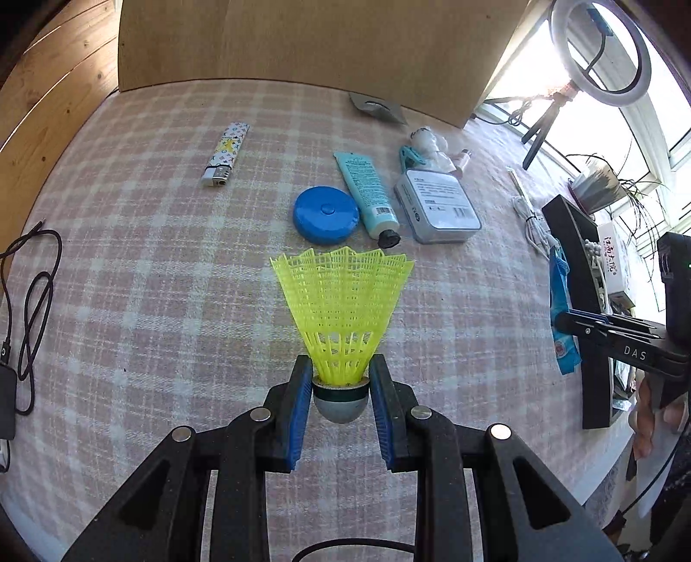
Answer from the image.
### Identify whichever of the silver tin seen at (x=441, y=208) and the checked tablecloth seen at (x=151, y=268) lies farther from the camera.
The silver tin is the more distant one.

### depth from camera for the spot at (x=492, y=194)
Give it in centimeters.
Estimated at 27.0 centimeters.

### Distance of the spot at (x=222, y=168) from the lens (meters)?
The spot at (x=222, y=168) sits about 0.169 meters away.

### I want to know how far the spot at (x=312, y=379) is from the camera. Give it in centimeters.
About 10.8 centimeters from the camera.

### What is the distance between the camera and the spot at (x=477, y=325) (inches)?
7.6 inches, roughly.

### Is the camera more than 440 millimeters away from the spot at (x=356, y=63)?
no

